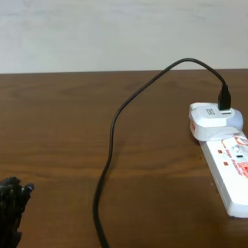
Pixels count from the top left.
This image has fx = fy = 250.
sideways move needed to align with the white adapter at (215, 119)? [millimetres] Right 98 mm.
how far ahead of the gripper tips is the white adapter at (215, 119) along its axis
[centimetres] 23.1 cm.
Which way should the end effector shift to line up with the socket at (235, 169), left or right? Right.
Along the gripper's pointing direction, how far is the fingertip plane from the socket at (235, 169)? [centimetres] 17.2 cm.
